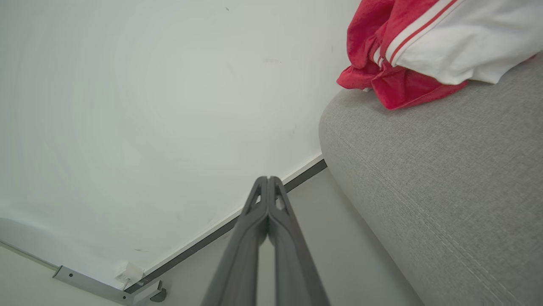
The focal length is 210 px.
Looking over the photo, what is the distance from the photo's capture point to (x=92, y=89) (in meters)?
0.555

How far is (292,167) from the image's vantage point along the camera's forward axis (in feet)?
2.582

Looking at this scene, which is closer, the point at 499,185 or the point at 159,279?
the point at 499,185

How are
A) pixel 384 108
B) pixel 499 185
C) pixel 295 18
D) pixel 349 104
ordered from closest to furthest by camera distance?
pixel 499 185
pixel 384 108
pixel 349 104
pixel 295 18

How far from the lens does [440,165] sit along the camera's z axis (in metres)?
0.194

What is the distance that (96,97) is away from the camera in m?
0.567

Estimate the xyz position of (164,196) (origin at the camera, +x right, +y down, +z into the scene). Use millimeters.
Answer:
(-404, 106, 774)

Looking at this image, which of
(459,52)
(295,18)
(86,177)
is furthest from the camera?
(86,177)

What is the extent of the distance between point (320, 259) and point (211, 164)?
0.466 meters

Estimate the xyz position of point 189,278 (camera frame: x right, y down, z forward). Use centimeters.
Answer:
(-34.3, 45.7, 85.4)

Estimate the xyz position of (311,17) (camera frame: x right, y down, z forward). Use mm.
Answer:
(105, -401, 540)

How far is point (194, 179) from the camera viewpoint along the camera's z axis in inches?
29.57

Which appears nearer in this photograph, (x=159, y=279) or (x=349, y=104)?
(x=349, y=104)

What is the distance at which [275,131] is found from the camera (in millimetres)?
700

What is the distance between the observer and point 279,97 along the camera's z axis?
0.641m

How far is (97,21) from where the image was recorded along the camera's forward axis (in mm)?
477

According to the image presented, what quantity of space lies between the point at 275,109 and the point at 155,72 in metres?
0.351

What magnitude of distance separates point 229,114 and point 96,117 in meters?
0.390

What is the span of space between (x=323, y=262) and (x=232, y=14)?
2.261 feet

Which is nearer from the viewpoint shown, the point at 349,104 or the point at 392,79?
the point at 392,79

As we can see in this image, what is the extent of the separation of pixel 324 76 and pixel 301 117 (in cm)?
13.8

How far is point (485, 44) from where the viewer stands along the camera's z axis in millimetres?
174

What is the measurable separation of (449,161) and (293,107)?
1.711ft
